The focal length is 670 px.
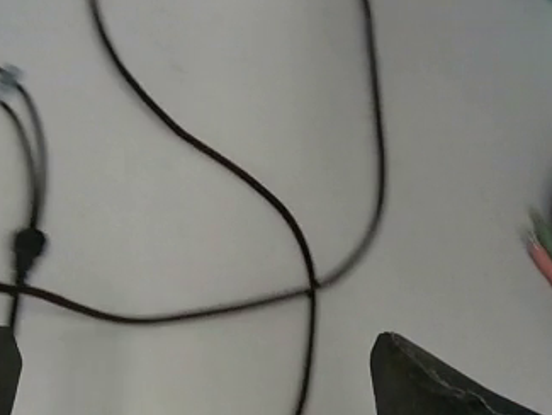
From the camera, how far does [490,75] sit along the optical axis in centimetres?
50.1

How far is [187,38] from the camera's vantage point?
0.415 metres

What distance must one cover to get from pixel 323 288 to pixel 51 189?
0.160 meters

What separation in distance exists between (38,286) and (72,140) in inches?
3.35

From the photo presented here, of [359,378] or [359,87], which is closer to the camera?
[359,378]

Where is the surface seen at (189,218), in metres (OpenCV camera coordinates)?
(-0.048, 0.007, 0.368)

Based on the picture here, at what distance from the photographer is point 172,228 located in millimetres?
362

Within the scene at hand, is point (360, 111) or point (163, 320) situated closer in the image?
point (163, 320)

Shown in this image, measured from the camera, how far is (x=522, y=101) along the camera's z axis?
0.503 meters

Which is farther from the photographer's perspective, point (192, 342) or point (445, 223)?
point (445, 223)

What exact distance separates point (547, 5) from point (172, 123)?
13.31 inches

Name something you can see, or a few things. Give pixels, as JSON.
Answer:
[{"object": "cable", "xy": [313, 291]}]

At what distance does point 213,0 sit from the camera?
434 mm

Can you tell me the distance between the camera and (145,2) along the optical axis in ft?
1.361

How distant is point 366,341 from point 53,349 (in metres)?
0.173

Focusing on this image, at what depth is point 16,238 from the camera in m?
0.324

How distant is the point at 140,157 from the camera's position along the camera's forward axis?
0.372 meters

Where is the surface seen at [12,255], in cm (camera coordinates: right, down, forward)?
(-13.2, 2.4, 32.4)
